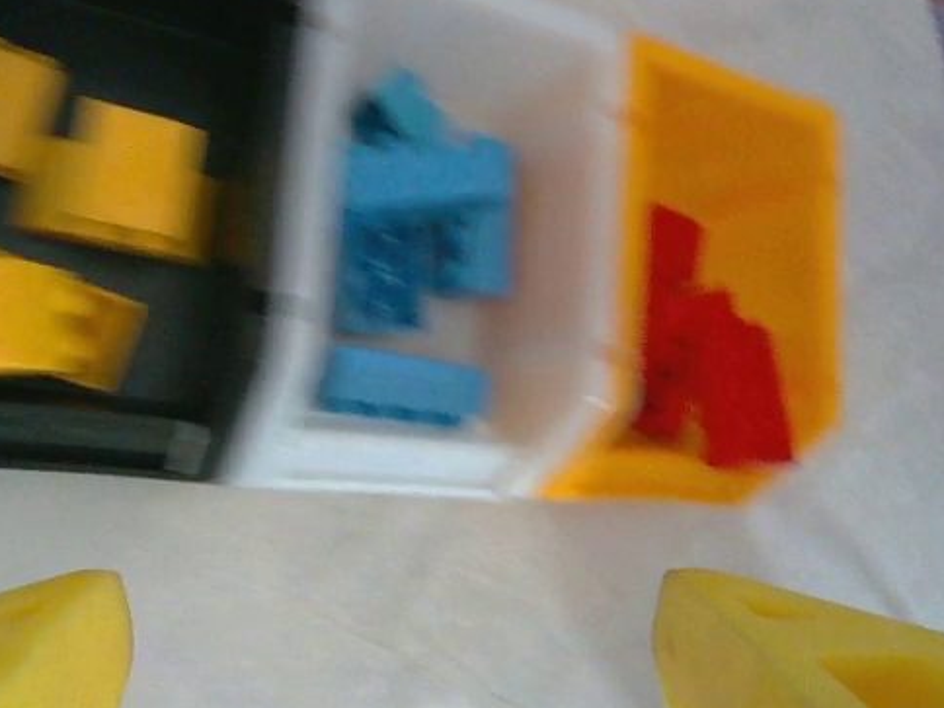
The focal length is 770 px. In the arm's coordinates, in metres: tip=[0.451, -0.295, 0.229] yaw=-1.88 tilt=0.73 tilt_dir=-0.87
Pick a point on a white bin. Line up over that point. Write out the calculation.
White bin: pixel (398, 459)
Spot straight below the gripper: (150, 494)
Error right in the picture ≈ 0.079 m
Error up in the picture ≈ 0.012 m
Picture right, in the arm's axes = (cos(yaw), sin(yaw)) = (cos(-1.88), sin(-1.88)) = (-0.304, -0.953)
Picture up, in the arm's axes = (-sin(yaw), cos(yaw)) = (0.953, -0.304)
Move = error right · picture right + error up · picture up = 0.079 · (-0.304, -0.953) + 0.012 · (0.953, -0.304) = (-0.013, -0.079) m
Target = tip + move = (0.451, -0.295) + (-0.013, -0.079) = (0.438, -0.374) m
Length of the move = √((-0.013)² + (-0.079)²) = 0.080 m
Lined up before moving (within 0.02 m)? 0.080 ≥ 0.02, so no
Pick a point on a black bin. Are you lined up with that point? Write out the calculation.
Black bin: pixel (8, 432)
Spot straight below the gripper: (150, 494)
Error right in the picture ≈ -0.047 m
Error up in the picture ≈ 0.022 m
Picture right, in the arm's axes = (cos(yaw), sin(yaw)) = (cos(-1.88), sin(-1.88)) = (-0.304, -0.953)
Picture up, in the arm's axes = (-sin(yaw), cos(yaw)) = (0.953, -0.304)
Move = error right · picture right + error up · picture up = -0.047 · (-0.304, -0.953) + 0.022 · (0.953, -0.304) = (0.035, 0.038) m
Target = tip + move = (0.451, -0.295) + (0.035, 0.038) = (0.486, -0.257) m
Length of the move = √(0.035² + 0.038²) = 0.052 m
Lined up (within 0.02 m)? 0.052 ≥ 0.02, so no
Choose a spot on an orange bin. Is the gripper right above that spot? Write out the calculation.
Orange bin: pixel (749, 123)
Spot straight below the gripper: (150, 494)
Error right in the picture ≈ 0.232 m
Error up in the picture ≈ 0.150 m
Picture right, in the arm's axes = (cos(yaw), sin(yaw)) = (cos(-1.88), sin(-1.88)) = (-0.304, -0.953)
Picture up, in the arm's axes = (-sin(yaw), cos(yaw)) = (0.953, -0.304)
Move = error right · picture right + error up · picture up = 0.232 · (-0.304, -0.953) + 0.150 · (0.953, -0.304) = (0.072, -0.267) m
Target = tip + move = (0.451, -0.295) + (0.072, -0.267) = (0.523, -0.562) m
Length of the move = √(0.072² + (-0.267)²) = 0.277 m
Lined up (within 0.02 m)? 0.277 ≥ 0.02, so no
